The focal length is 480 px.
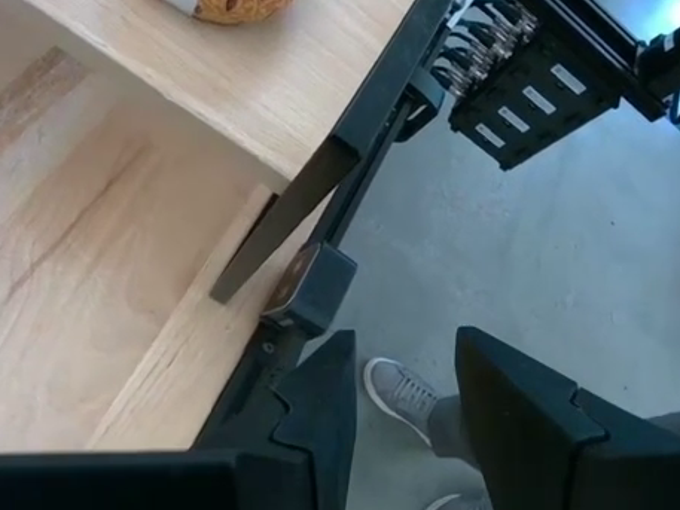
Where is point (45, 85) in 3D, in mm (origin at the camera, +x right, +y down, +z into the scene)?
(-170, -98, 283)

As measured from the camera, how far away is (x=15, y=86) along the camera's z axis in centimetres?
27.6

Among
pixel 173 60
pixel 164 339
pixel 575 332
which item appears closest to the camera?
pixel 173 60

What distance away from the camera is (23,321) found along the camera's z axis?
24.4 cm

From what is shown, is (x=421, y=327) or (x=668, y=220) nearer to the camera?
(x=421, y=327)

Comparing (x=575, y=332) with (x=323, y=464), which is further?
(x=575, y=332)

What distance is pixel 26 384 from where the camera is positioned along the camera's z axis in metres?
0.236

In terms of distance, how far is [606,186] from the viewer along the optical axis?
193.4 cm

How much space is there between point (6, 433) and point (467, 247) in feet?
4.641

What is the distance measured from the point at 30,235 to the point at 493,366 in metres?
0.258

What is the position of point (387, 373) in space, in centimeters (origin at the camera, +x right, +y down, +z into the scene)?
(12.1, 29.8, 119.9)

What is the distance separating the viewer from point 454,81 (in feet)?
2.122

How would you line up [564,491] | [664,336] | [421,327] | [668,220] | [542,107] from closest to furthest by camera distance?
[564,491], [542,107], [421,327], [664,336], [668,220]

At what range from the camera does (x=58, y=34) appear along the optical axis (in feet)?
0.485

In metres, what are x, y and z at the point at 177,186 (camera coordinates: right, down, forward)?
(-0.099, -0.042, 0.298)

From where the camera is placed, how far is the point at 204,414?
0.265m

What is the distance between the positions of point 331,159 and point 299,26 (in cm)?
7.2

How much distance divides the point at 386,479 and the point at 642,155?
187.0 cm

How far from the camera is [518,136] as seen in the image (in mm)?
637

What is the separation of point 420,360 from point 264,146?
4.060 feet

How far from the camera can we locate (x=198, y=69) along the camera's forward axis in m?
0.157

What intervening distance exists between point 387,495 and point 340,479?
1.228 m

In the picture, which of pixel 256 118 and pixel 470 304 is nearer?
pixel 256 118
